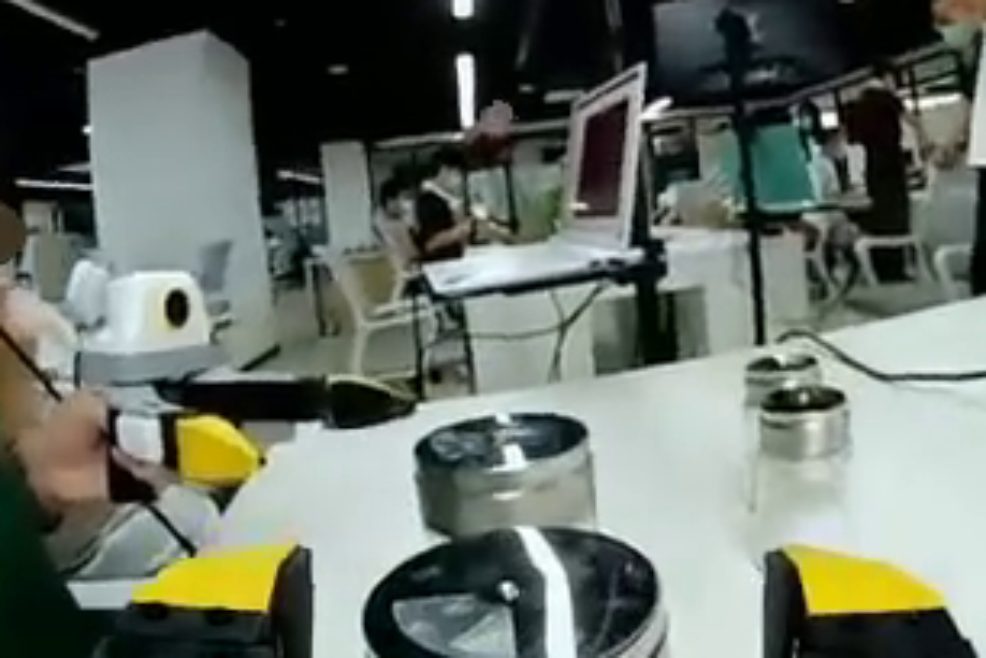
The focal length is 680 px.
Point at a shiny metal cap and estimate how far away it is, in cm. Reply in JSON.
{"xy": [491, 472], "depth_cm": 18.1}
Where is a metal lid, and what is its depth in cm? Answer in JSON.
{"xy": [513, 620], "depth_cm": 10.2}
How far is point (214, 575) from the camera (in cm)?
8.9
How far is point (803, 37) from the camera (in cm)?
203.4
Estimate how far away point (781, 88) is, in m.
2.061
